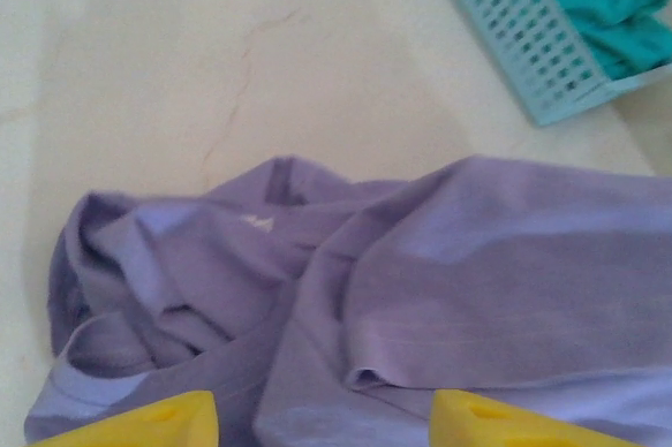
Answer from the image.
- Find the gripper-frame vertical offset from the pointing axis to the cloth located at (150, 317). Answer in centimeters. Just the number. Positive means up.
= -4.3
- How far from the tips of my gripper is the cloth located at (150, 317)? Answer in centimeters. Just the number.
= 12.9
